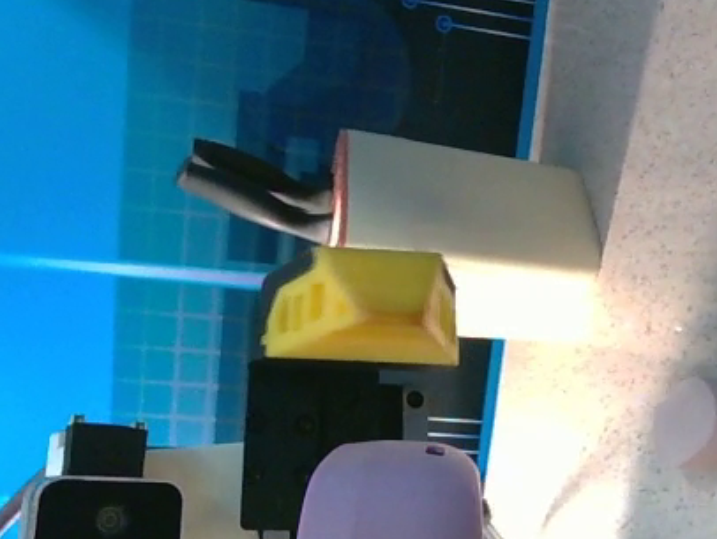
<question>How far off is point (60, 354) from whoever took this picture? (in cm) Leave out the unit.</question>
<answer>72.5</answer>
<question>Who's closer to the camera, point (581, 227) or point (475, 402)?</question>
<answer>point (581, 227)</answer>
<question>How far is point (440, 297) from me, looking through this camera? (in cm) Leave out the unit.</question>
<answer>17.0</answer>
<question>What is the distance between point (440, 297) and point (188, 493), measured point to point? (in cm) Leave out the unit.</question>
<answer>10.7</answer>
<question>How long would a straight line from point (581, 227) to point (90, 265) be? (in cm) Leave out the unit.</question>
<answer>48.7</answer>
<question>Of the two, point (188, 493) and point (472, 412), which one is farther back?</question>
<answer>point (472, 412)</answer>
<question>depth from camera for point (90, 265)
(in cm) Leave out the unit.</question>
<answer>72.4</answer>
